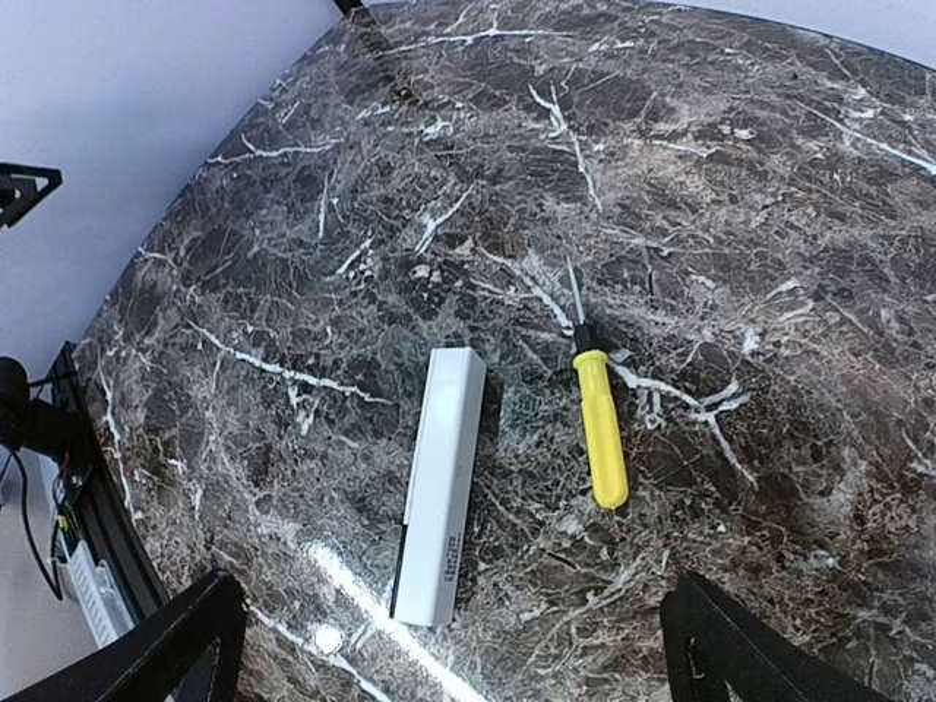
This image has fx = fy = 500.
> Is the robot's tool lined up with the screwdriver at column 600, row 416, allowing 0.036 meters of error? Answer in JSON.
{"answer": false}
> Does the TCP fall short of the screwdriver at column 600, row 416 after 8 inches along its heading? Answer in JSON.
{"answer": false}
